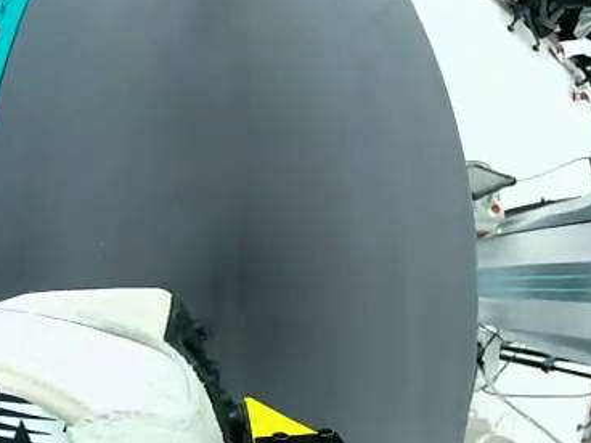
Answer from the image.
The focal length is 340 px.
Question: Determine the distance from the spot at <134, 153> to the spot at <69, 191>.
(1) 8.3 cm (2) 4.7 cm
Answer: 1

Question: Is distance camera to the white shoe @ <79, 361> smaller than 10 cm?
(1) No (2) Yes
Answer: 2

Question: What's the z-distance of the spot at <97, 81> from the camera?
(1) 74.5 cm (2) 111.0 cm (3) 50.0 cm (4) 33.5 cm
Answer: 4

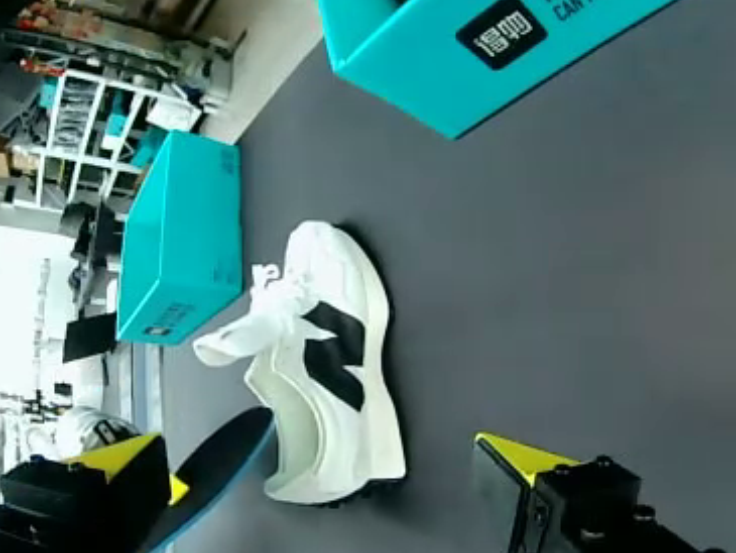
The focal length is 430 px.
Question: Determine the distance from the shoe @ <329, 378> to the spot at <269, 501>.
(1) 62.3 cm (2) 29.8 cm
Answer: 2

Question: Is distance camera to the shoe @ <329, 378> smaller than 20 cm?
(1) No (2) Yes
Answer: 1

Question: What's the z-distance of the spot at <283, 23> from the camera?
(1) 404.6 cm (2) 261.4 cm
Answer: 2

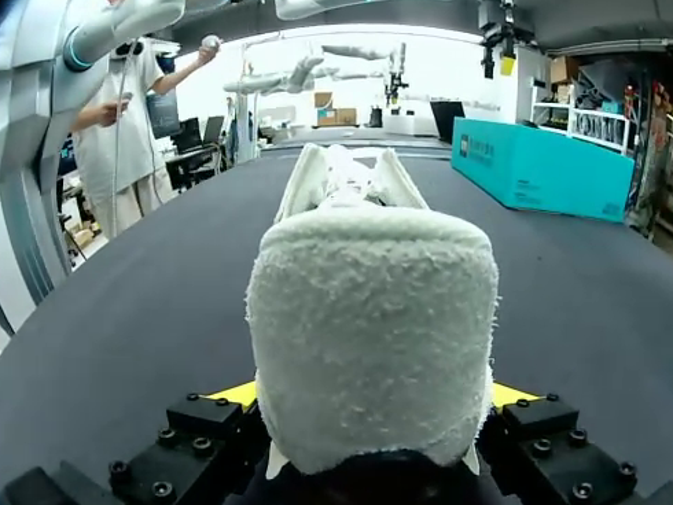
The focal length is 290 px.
Question: Determine the distance from the spot at <150, 387> to the shoe @ <370, 338>.
(1) 16.6 cm (2) 32.8 cm
Answer: 1

Question: Is distance camera to the shoe @ <370, 338> smaller than 3 cm?
(1) No (2) Yes
Answer: 1

Question: What's the z-distance of the spot at <150, 387> from the camera?
(1) 26.5 cm (2) 93.4 cm (3) 49.7 cm (4) 14.1 cm
Answer: 4

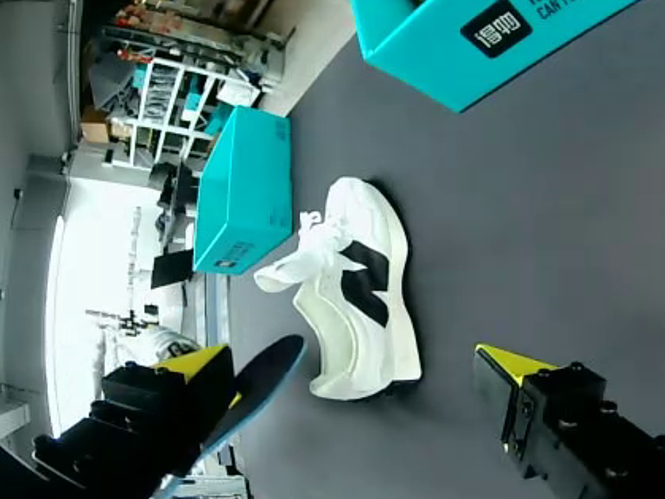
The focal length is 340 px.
Question: Determine the distance from the spot at <89, 223> to the shoe @ <364, 290>.
(1) 853.9 cm (2) 494.0 cm
Answer: 2

Question: Is distance camera to the shoe @ <364, 290> smaller than 20 cm?
(1) Yes (2) No
Answer: 2

Question: What's the z-distance of the spot at <283, 224> from the camera?
(1) 143.6 cm (2) 67.7 cm (3) 98.6 cm (4) 46.5 cm
Answer: 2

